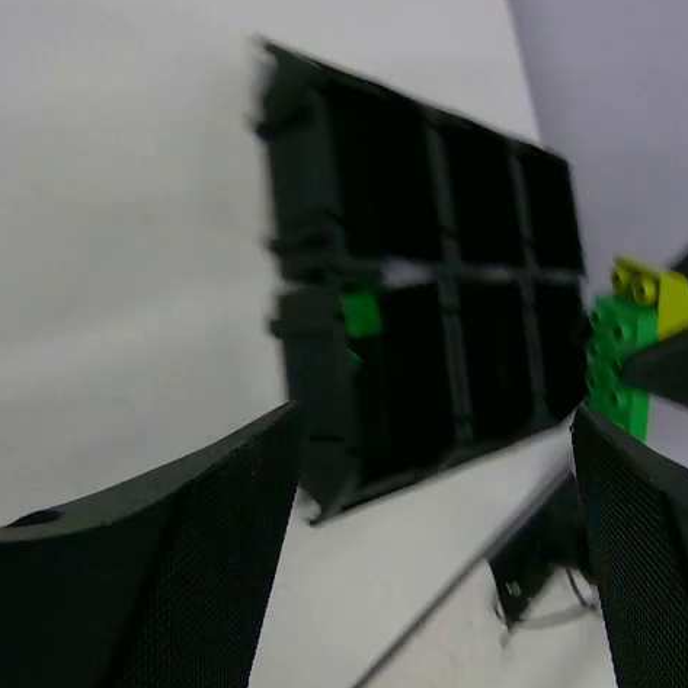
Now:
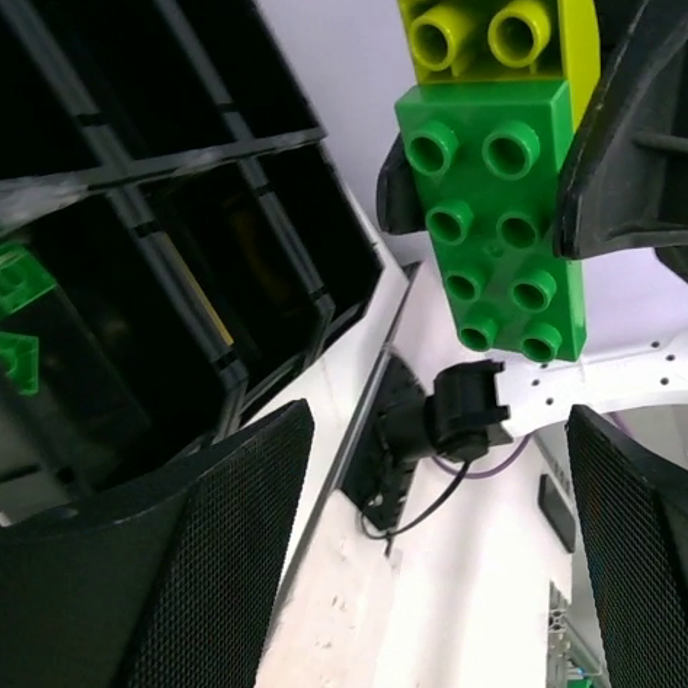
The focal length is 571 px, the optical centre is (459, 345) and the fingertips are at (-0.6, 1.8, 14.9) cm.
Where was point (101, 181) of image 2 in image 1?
[439, 271]
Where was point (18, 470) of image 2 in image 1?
[334, 436]
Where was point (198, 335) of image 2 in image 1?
[453, 395]
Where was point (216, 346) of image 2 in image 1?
[460, 407]
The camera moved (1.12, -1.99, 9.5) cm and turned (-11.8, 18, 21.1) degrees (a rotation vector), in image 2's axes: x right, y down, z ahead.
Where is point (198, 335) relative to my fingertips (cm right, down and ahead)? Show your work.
Same point in image 1: (453, 395)
Lens distortion: small
Without the rotation = (453, 395) rotated by (11.8, -18, -21.1) degrees = (268, 311)
Parallax in x = 268 - 198 = 70 px
Pixels from centre = 268 - 459 = -191 px
Depth = (focal length * move right - pixels from centre * move ahead) / parallax = (571 * 1.12 - (-191) * 9.5) / 70 = (639.52 - (-1814.5)) / 70 = 2454.02 / 70 = 35.1 cm
Right of the camera = (x - centre x) * depth / focal length = (198 - 459) * 35.1 / 571 = -16.0 cm
Down from the camera = (y - centre y) * depth / focal length = (335 - 345) * 35.1 / 571 = -0.6 cm
Offset = (right, down, depth) - fingertips = (-16.0, -0.6, 35.1) - (-0.6, 1.8, 14.9) = (-15.4, -2.4, 20.2) cm
Between the fingers? no
